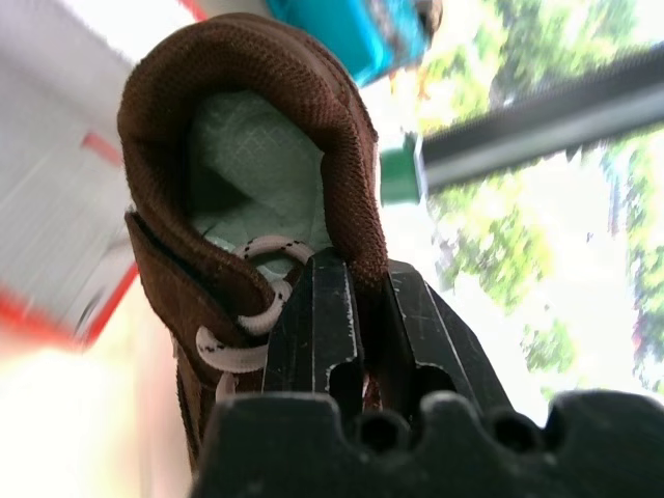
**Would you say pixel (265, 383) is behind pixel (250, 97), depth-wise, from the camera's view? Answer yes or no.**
No.

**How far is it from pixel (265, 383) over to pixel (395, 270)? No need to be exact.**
Measured point to point, pixel (265, 383) and pixel (395, 270) are 40 millimetres apart.

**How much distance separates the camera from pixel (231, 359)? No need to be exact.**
The scene depth at pixel (231, 359) is 94 millimetres.

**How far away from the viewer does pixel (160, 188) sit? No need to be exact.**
From the viewpoint of this photo, pixel (160, 188) is 95 millimetres away.

